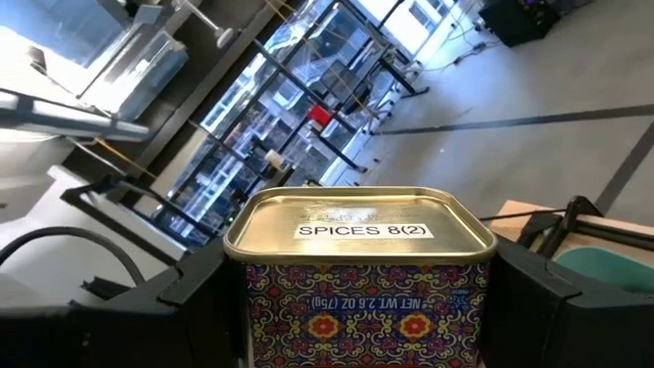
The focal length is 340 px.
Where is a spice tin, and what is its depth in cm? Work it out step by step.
Position in the image: (364, 257)
Edge pixels: (245, 277), (486, 277)
Apparent size = 486 - 245 = 241 px
Real size ≈ 5.6 cm
Distance = focal length * real size / apparent size = 340 * 5.6 / 241 = 7.9 cm
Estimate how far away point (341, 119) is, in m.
4.88
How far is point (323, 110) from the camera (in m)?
4.56
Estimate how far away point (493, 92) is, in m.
3.03
